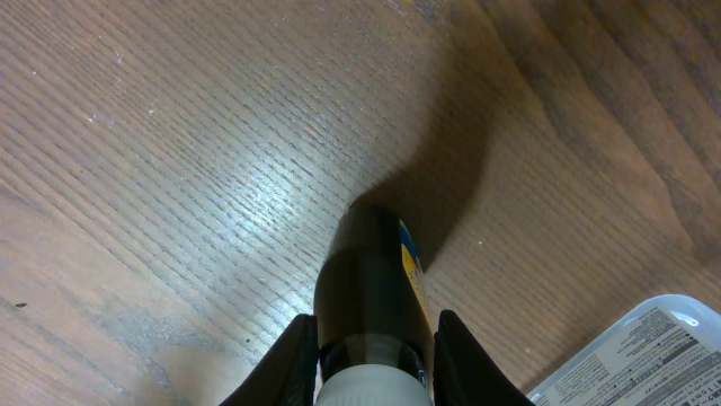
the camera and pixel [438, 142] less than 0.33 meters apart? yes
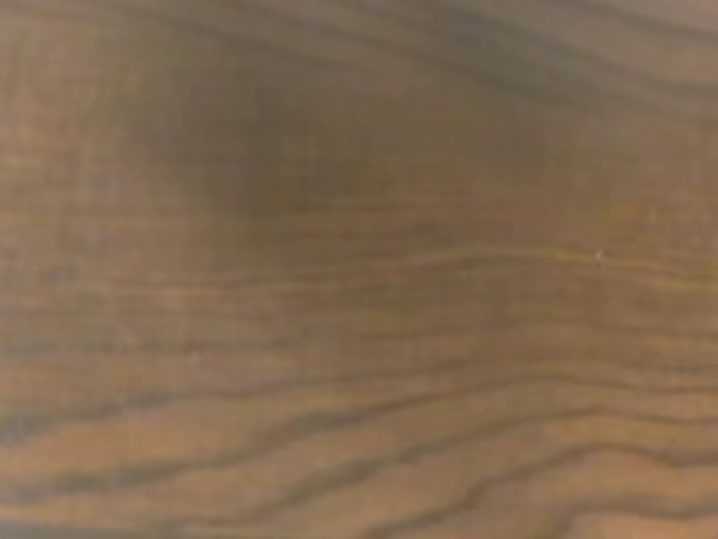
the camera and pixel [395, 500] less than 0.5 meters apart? yes
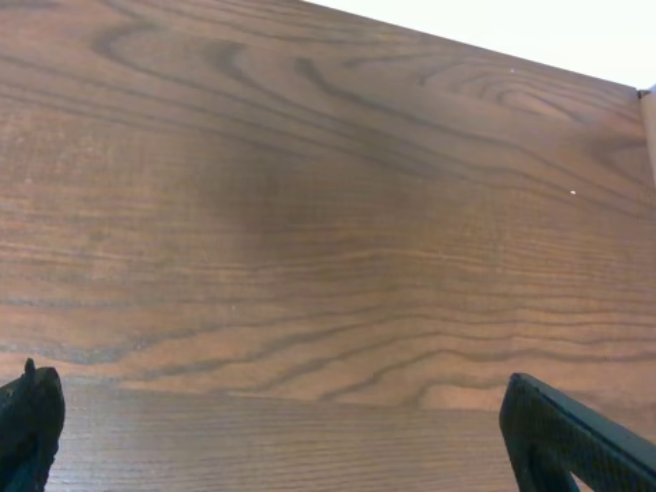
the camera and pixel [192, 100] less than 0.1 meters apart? no
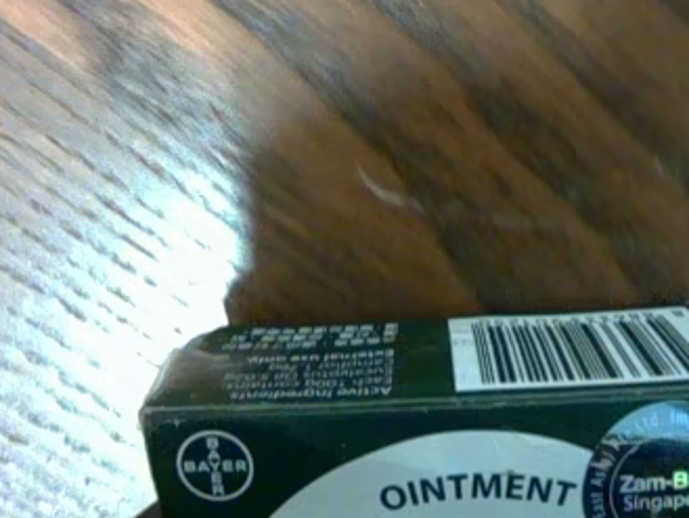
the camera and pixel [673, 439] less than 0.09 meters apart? yes
